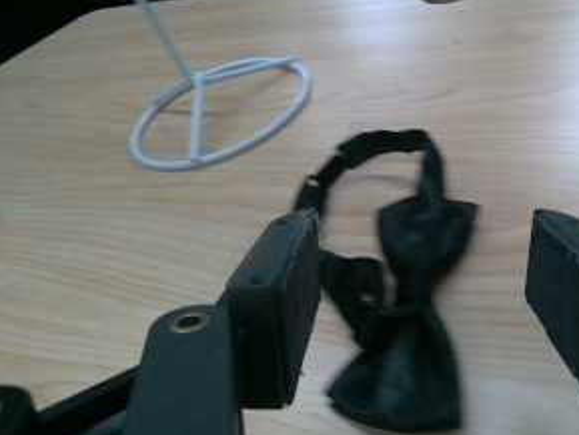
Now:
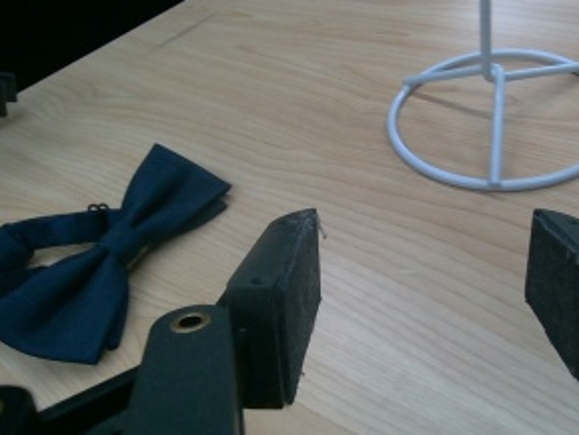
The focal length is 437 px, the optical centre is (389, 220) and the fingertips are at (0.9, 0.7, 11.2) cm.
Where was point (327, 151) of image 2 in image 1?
[80, 170]
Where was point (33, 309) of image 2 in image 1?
out of view
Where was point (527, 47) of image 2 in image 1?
[253, 56]
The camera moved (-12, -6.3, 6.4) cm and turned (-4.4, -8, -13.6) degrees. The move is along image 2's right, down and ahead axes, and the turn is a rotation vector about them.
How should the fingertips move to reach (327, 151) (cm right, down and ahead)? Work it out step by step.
Same point in image 1: (80, 170)
Lens distortion: small
With the camera's turn undone = (80, 170) rotated by (4.4, 8, 13.6) degrees = (181, 81)
Parallax in x = 181 − 327 = -146 px
Pixels from centre = 181 − 389 = -208 px
Depth = (focal length × move right − pixels from centre × move ahead) ÷ parallax = (437 × (-12) − (-208) × 6.4) ÷ (-146) = (-5244 − (-1331.2)) ÷ (-146) = -3912.8 ÷ (-146) = 26.8 cm
Right of the camera = (x − centre x) × depth ÷ focal length = (327 − 389) × 26.8 ÷ 437 = -3.8 cm
Down from the camera = (y − centre y) × depth ÷ focal length = (151 − 220) × 26.8 ÷ 437 = -4.2 cm
From the fingertips = (right, down, depth) − fingertips = (-3.8, -4.2, 26.8) − (0.9, 0.7, 11.2) = (-4.7, -4.9, 15.6) cm
Would the fingertips close on that exact spot? no
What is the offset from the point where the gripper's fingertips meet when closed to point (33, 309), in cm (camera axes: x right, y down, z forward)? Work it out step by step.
Same point in image 1: out of view, so can't triangulate
Estimated depth ≈ 18.8 cm
Right of the camera ≈ -15.5 cm
Down from the camera ≈ 3.9 cm
From the fingertips = (right, down, depth) − fingertips = (-15.5, 3.9, 18.8) − (0.9, 0.7, 11.2) = (-16.4, 3.2, 7.6) cm
Would the fingertips close on that exact spot? no
